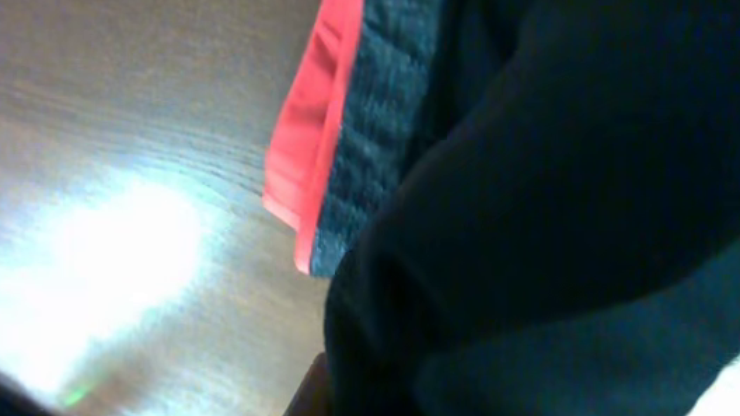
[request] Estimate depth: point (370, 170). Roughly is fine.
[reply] 0.24 m
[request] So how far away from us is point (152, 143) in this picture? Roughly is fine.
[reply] 0.31 m
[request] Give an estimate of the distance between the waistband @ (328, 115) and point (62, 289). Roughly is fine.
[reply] 0.32 m
